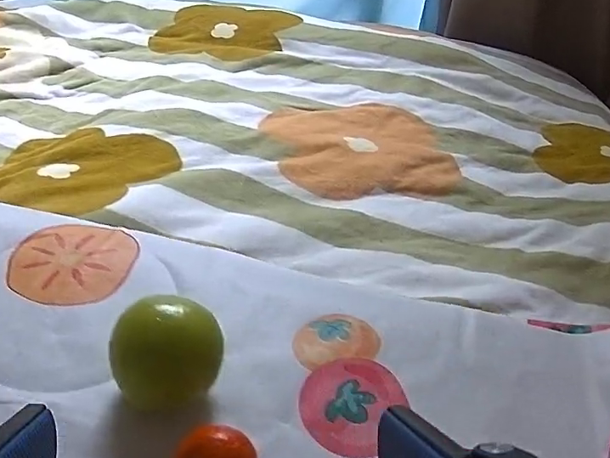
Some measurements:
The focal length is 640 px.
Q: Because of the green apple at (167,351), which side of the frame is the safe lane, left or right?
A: Right.
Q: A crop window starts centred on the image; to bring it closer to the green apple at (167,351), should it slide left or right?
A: Left.
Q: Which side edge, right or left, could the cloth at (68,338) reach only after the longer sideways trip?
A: Right.
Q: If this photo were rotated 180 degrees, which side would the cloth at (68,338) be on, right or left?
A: Right.
